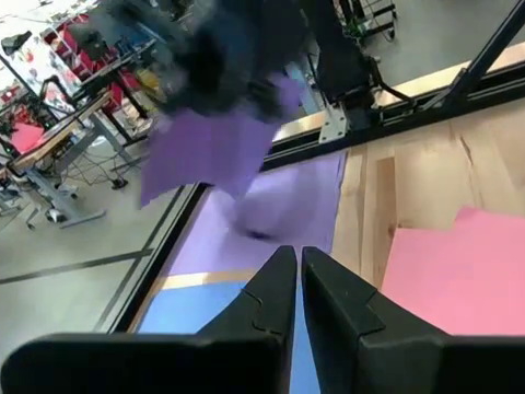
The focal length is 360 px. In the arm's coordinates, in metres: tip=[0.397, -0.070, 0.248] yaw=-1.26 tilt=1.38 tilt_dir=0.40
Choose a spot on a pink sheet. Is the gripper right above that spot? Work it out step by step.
Pink sheet: at (505, 273)
Where the gripper would land: below the image
Error right in the image ≈ 0.123 m
Error up in the image ≈ 0.166 m
Image right, in the arm's axes = (cos(yaw), sin(yaw)) = (cos(-1.26), sin(-1.26)) = (0.306, -0.952)
Image up, in the arm's axes = (-sin(yaw), cos(yaw)) = (0.952, 0.306)
Move = error right · image right + error up · image up = 0.123 · (0.306, -0.952) + 0.166 · (0.952, 0.306) = (0.196, -0.066) m
Goal = tip + move = (0.397, -0.070) + (0.196, -0.066) = (0.593, -0.136) m
Distance to move = √(0.196² + (-0.066)²) = 0.207 m
Lined up (within 0.02 m)? 0.207 ≥ 0.02, so no
